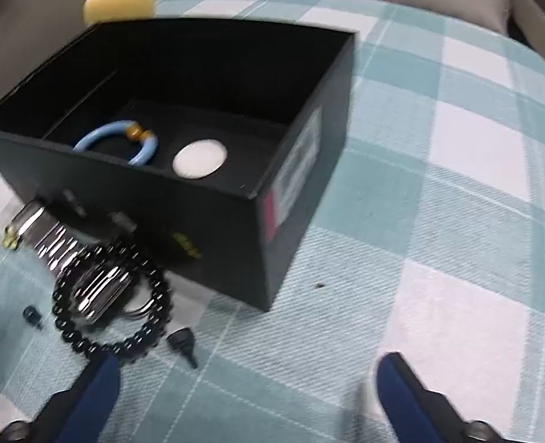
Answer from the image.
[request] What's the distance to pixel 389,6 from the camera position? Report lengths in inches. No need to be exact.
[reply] 14
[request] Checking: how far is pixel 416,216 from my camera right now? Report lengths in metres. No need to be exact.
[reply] 0.18
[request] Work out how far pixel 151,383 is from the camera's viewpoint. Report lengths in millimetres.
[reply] 131
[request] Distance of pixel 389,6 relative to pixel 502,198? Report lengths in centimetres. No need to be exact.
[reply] 31
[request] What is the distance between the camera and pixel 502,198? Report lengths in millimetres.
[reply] 183
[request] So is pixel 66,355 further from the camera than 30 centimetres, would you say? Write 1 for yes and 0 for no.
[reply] 0
